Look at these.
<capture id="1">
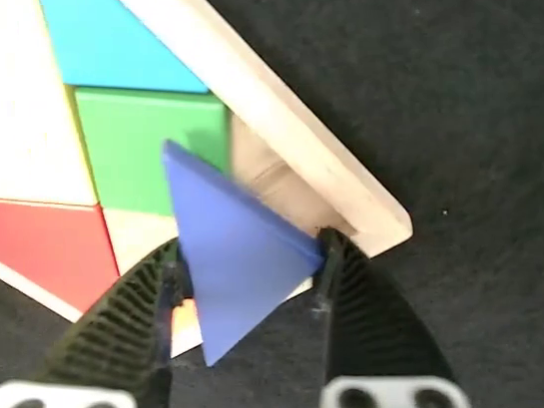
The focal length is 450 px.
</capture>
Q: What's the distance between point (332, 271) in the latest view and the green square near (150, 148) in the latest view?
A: Approx. 5.6 centimetres.
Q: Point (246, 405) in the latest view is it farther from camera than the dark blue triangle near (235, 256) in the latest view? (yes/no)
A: Yes.
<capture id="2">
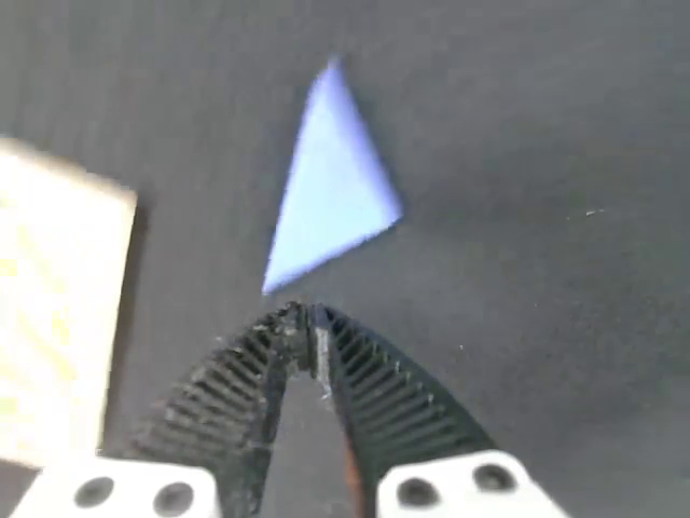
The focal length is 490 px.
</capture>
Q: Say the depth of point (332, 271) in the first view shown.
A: Approx. 11.2 centimetres.
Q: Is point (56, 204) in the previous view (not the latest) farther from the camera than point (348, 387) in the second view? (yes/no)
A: Yes.
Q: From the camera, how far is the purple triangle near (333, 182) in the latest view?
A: Approx. 14.9 centimetres.
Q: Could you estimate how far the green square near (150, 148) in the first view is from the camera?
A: Approx. 11.6 centimetres.
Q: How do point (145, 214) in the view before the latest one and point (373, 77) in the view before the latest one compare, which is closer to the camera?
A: Point (373, 77) in the view before the latest one.
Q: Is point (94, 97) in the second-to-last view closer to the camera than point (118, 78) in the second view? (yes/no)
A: Yes.
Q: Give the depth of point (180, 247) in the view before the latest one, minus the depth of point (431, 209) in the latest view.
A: -3.2 centimetres.
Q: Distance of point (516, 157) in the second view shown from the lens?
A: Approx. 14.4 centimetres.
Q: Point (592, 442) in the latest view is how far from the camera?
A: Approx. 19.7 centimetres.
